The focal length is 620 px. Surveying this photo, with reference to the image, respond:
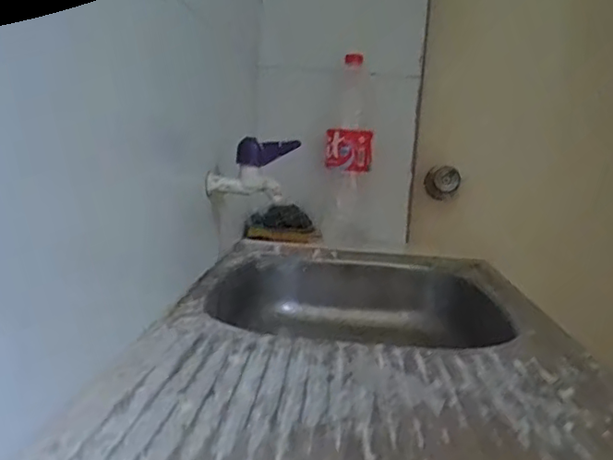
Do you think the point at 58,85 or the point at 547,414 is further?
the point at 58,85

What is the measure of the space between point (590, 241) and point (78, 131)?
0.75 m

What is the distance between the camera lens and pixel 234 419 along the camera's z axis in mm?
415

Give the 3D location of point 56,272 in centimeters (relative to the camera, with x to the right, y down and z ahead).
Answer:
(-30.3, 5.2, 74.6)

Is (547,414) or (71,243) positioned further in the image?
(71,243)

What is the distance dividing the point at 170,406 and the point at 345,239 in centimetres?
73.8

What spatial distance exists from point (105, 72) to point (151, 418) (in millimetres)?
458

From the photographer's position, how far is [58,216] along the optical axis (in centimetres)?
74.1

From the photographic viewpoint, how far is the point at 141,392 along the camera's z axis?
0.44 m

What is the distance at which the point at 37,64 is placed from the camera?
70.7 centimetres

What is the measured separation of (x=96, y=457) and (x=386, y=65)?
96.6cm

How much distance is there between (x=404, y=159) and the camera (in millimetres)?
1127

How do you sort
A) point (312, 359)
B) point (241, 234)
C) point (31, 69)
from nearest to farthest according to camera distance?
point (312, 359) < point (31, 69) < point (241, 234)

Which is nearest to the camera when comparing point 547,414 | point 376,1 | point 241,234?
point 547,414

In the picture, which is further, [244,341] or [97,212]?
[97,212]

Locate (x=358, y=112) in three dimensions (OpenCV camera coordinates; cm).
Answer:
(9.2, -20.9, 109.1)

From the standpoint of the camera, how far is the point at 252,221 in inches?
42.48

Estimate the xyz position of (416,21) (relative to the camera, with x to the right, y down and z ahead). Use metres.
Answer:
(0.200, -0.377, 1.115)

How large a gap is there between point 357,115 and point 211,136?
0.36m

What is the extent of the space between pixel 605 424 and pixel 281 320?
21.86 inches

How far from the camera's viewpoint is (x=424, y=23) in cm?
110.9

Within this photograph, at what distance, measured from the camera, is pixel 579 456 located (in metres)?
0.39

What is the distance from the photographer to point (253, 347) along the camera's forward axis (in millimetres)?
549
